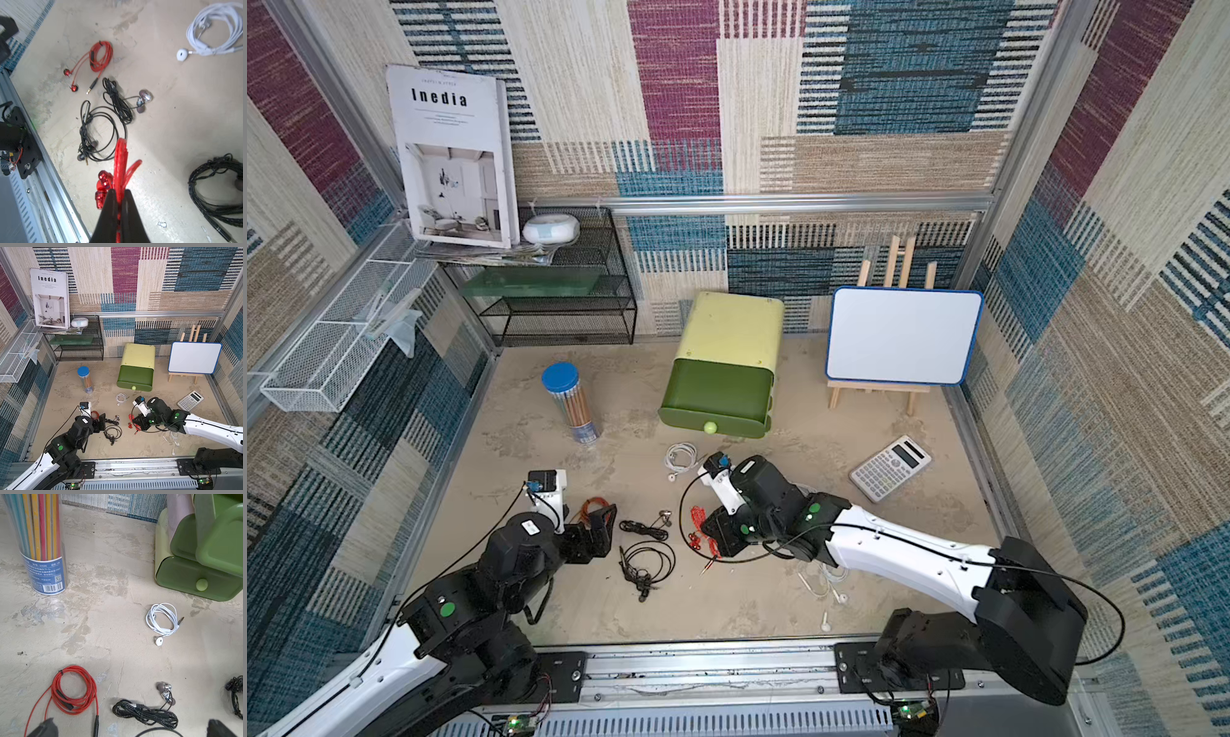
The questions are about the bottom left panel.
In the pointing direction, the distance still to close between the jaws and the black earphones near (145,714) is 9.6 cm.
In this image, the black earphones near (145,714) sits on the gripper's right.
